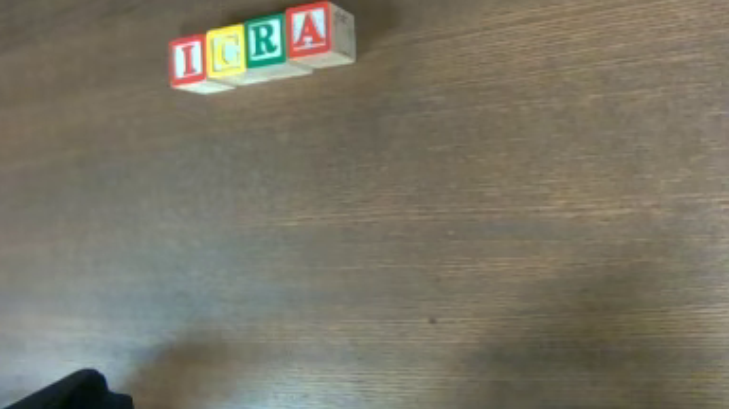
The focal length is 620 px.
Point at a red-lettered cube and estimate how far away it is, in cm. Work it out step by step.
Pixel: (188, 52)
Endpoints: (191, 36), (203, 93)
Apparent size = sqrt((203 - 191)^2 + (93 - 36)^2) = 58 px
Real size: about 3.7 cm
Distance from the camera = focal length * real size / apparent size = 620 * 3.7 / 58 = 39.6 cm
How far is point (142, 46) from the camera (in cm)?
44.9
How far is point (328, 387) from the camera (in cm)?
38.4
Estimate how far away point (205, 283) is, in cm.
42.3
